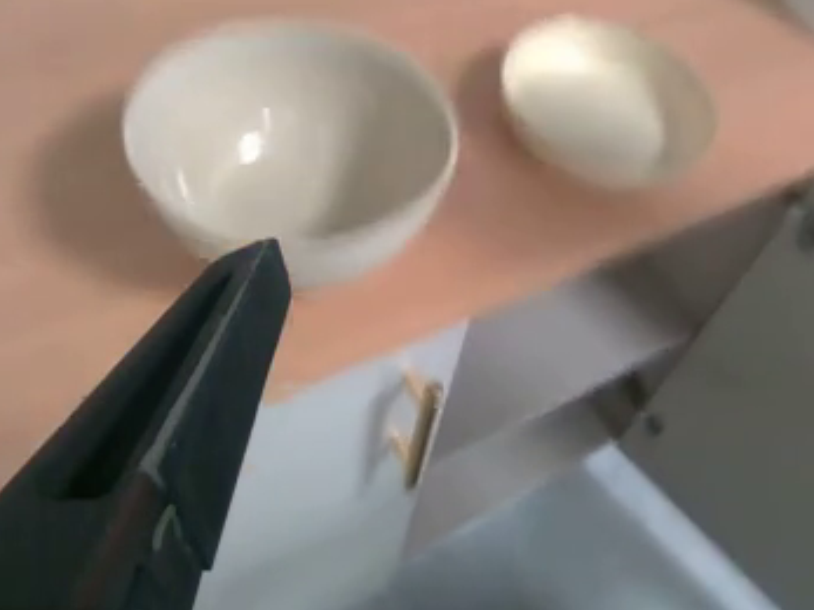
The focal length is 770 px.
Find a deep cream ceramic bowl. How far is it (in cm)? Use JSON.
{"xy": [287, 120], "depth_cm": 40.1}
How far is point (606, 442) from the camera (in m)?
1.07
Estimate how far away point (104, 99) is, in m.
0.41
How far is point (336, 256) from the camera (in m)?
0.32
